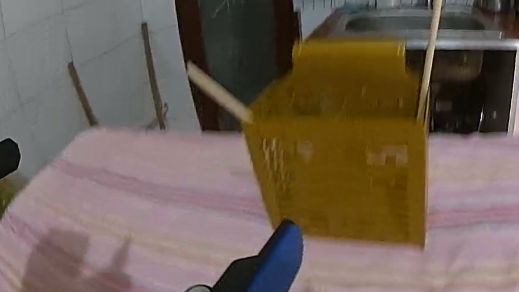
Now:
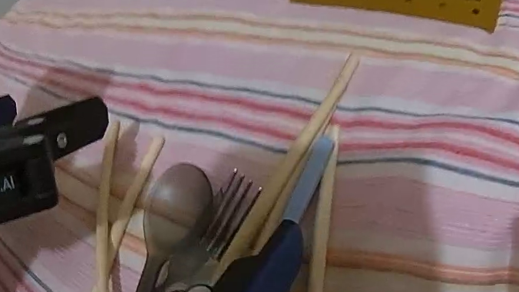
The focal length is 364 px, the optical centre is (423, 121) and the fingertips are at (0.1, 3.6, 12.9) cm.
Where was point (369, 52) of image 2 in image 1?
[332, 284]
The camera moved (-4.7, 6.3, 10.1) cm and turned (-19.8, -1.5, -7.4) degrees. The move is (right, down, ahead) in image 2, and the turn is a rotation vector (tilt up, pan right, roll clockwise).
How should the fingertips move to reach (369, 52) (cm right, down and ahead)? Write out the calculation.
In image 1: (332, 284)
Lens distortion: too large to triangulate
Depth by eye: about 20.5 cm
Right of the camera = (x - centre x) * depth / focal length = (369 - 423) * 20.5 / 364 = -3.0 cm
Down from the camera = (y - centre y) * depth / focal length = (52 - 121) * 20.5 / 364 = -3.9 cm
From the fingertips = (right, down, depth) - fingertips = (-3.0, -3.9, 20.5) - (0.1, 3.6, 12.9) = (-3.1, -7.5, 7.6) cm
Between the fingers? no
